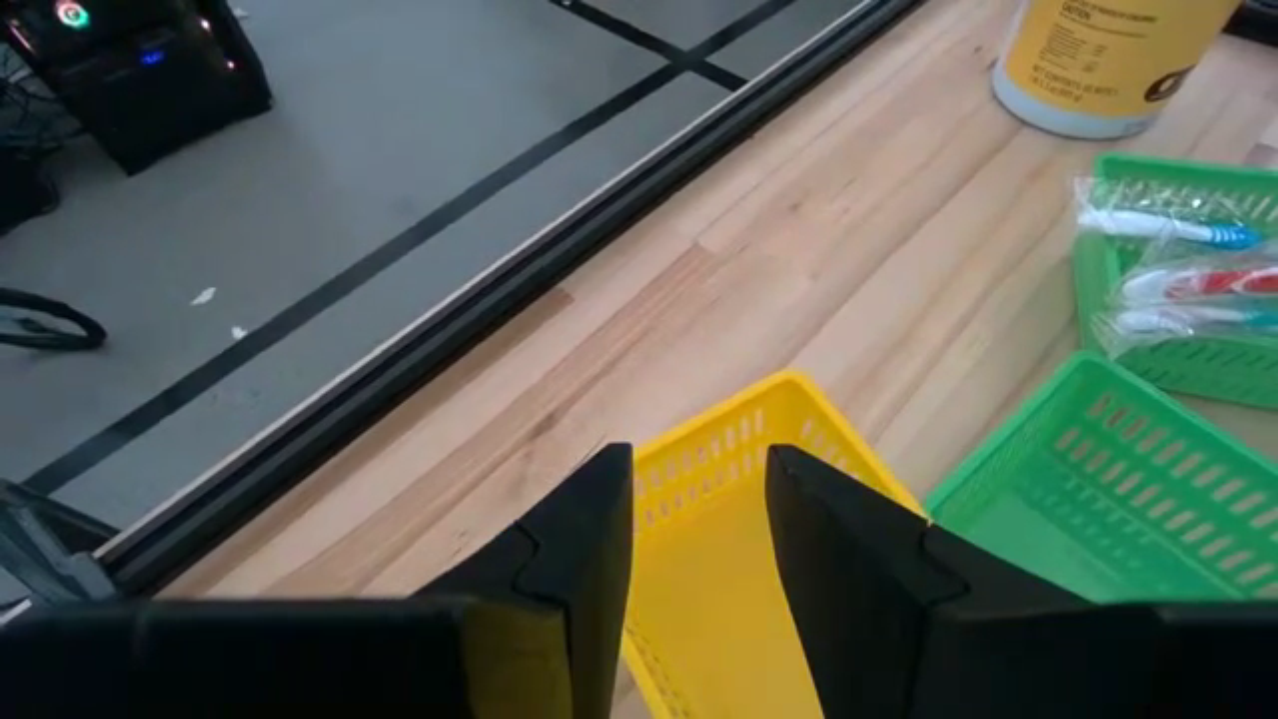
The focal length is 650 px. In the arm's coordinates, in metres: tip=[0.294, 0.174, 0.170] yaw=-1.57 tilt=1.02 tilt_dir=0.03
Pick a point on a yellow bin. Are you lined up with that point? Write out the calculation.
Yellow bin: pixel (711, 650)
Where the gripper would land if it went straight down: (695, 698)
Offset right in the picture ≈ 0.008 m
Offset up in the picture ≈ 0.017 m
Picture right, in the arm's axes = (cos(yaw), sin(yaw)) = (cos(-1.57), sin(-1.57)) = (0.001, -1.000)
Picture up, in the arm's axes = (-sin(yaw), cos(yaw)) = (1.000, 0.001)
Move = offset right · picture right + offset up · picture up = 0.008 · (0.001, -1.000) + 0.017 · (1.000, 0.001) = (0.017, -0.008) m
New position = tip + move = (0.294, 0.174) + (0.017, -0.008) = (0.311, 0.166) m
Distance to move = √(0.017² + (-0.008)²) = 0.019 m
Lined up (within 0.02 m)? 0.019 < 0.02, so yes
